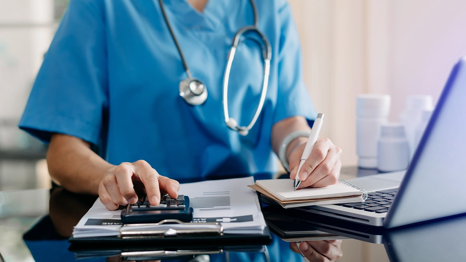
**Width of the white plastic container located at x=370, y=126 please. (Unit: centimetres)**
5.9 centimetres

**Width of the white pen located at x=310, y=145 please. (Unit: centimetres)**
1.1 centimetres

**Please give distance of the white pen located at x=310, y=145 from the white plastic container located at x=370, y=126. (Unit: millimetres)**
392 millimetres

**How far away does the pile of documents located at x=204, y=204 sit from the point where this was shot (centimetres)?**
73.0 centimetres

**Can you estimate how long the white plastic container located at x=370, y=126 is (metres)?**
0.144 metres

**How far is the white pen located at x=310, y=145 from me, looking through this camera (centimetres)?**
79.1 centimetres

